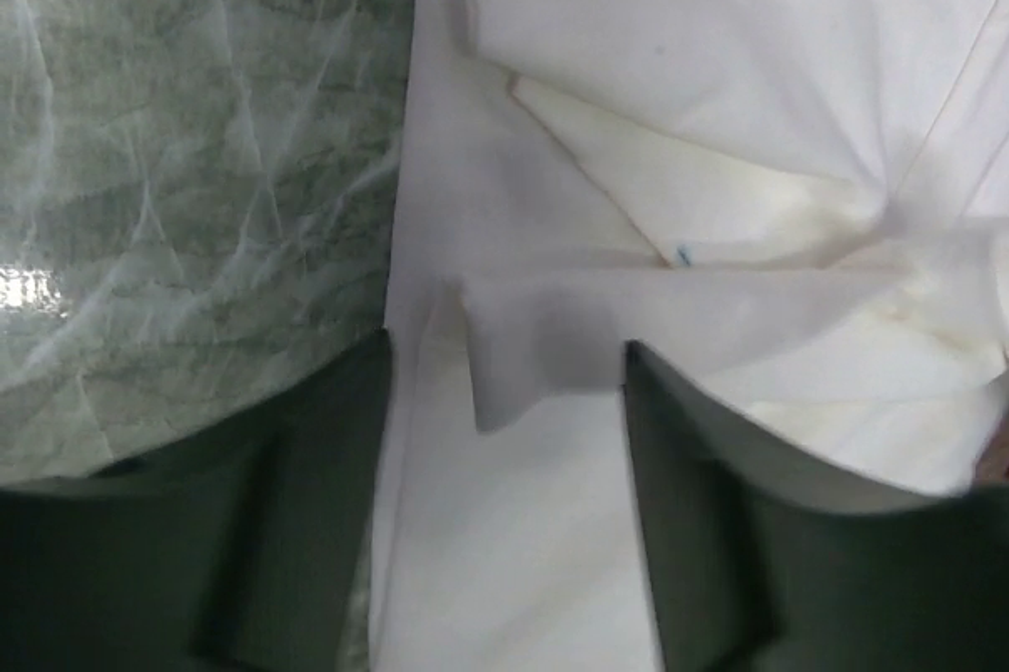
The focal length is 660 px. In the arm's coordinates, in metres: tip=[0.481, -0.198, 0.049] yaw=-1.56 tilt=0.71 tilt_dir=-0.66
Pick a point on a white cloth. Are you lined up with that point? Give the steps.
White cloth: pixel (780, 77)
Where the gripper would land if lowered straight down: (478, 326)
Error right in the picture ~ 0.085 m
Error up in the picture ~ 0.059 m
Picture right, in the arm's axes = (cos(yaw), sin(yaw)) = (cos(-1.56), sin(-1.56)) = (0.011, -1.000)
Picture up, in the arm's axes = (-sin(yaw), cos(yaw)) = (1.000, 0.011)
Move = error right * picture right + error up * picture up = 0.085 * (0.011, -1.000) + 0.059 * (1.000, 0.011) = (0.060, -0.084) m
Target = tip + move = (0.481, -0.198) + (0.060, -0.084) = (0.541, -0.282) m
Distance to move = sqrt(0.060**2 + (-0.084)**2) = 0.103 m
Lined up (within 0.02 m)? 0.103 >= 0.02, so no
